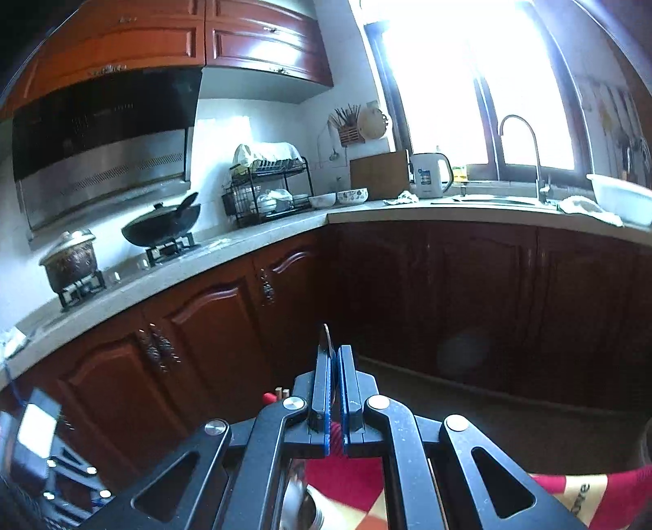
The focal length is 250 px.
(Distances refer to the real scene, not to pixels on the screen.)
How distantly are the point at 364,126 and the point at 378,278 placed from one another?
94.4 centimetres

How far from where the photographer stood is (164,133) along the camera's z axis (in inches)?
30.33

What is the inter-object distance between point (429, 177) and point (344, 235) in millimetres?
517

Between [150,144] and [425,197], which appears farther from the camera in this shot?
[425,197]

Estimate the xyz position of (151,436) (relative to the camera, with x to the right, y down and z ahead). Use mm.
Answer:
(-555, 462, 545)

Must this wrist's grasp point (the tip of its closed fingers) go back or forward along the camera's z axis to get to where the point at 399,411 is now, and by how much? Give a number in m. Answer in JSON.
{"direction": "back", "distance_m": 0.057}

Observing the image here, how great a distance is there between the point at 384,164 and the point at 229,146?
2.909 feet

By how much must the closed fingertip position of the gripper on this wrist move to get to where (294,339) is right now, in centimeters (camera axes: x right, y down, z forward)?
(-13.7, 16.5, 86.4)

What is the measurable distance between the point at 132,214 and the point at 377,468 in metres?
1.25

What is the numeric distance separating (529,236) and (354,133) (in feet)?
3.86

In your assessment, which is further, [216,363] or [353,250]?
[353,250]

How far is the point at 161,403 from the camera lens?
1.902 feet

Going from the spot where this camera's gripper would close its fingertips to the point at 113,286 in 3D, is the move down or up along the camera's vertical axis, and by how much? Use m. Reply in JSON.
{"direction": "up", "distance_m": 0.045}

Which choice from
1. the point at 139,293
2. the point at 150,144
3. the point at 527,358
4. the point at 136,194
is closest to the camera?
the point at 139,293

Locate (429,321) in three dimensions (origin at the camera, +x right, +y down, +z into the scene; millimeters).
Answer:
(401, 128, 933)

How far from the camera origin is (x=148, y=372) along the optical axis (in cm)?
55.3

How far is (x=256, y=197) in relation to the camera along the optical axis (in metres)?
1.12

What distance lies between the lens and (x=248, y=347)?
2.719 ft

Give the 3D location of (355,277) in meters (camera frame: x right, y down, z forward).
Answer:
(0.119, -0.053, 1.080)

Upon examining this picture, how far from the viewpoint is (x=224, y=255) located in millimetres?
698

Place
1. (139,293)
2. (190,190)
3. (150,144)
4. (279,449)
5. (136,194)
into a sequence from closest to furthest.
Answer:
(279,449) < (139,293) < (150,144) < (136,194) < (190,190)

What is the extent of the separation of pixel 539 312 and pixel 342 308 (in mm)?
865

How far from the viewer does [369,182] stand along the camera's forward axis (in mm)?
1383

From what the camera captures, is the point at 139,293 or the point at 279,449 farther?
the point at 139,293

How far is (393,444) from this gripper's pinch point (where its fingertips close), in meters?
0.07

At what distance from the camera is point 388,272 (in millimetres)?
960

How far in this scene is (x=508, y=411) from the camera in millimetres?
741
